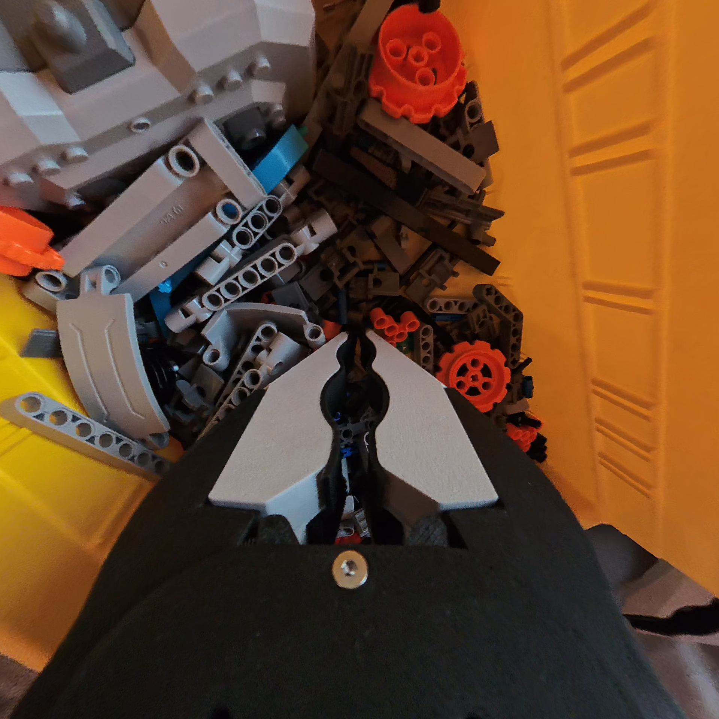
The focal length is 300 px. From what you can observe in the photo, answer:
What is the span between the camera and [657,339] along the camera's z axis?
0.102 meters

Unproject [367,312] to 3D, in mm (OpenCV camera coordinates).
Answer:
(4, -24, 152)

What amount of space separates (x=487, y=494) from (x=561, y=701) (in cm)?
3.1

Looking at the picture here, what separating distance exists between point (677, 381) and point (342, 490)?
142 mm

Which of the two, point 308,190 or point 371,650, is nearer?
point 371,650

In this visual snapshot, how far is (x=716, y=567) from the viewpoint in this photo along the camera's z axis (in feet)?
0.403

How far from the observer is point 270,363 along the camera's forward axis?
4.52 inches

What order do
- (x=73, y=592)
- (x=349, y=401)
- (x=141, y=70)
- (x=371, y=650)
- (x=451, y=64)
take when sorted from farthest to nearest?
(x=349, y=401) → (x=451, y=64) → (x=73, y=592) → (x=141, y=70) → (x=371, y=650)

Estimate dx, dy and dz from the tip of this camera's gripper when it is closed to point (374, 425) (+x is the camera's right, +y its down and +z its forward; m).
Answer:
(0.009, 0.051, 0.013)

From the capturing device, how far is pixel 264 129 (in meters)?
0.099

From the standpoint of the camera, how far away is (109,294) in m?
0.106

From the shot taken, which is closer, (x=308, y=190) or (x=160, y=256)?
(x=160, y=256)

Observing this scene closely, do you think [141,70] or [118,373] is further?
[118,373]

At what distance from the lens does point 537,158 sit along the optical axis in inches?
4.34

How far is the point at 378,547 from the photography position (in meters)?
0.053

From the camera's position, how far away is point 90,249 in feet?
0.316

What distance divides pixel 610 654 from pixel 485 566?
0.019 meters

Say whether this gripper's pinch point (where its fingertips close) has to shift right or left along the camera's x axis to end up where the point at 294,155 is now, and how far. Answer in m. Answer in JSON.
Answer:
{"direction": "left", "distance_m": 0.022}

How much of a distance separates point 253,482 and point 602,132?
135mm

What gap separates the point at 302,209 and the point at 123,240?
6.6cm

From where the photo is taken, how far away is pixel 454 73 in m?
0.107

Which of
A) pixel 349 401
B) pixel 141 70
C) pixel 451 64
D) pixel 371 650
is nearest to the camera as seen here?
pixel 371 650

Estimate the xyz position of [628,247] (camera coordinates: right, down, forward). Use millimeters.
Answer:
(86, -36, 97)

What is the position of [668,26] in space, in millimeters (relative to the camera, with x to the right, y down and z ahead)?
(69, -75, 68)

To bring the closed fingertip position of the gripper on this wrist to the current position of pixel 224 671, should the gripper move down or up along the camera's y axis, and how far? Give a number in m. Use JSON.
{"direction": "down", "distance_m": 0.056}

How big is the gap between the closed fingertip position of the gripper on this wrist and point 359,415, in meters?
0.045

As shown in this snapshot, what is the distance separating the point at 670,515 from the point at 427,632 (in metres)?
0.156
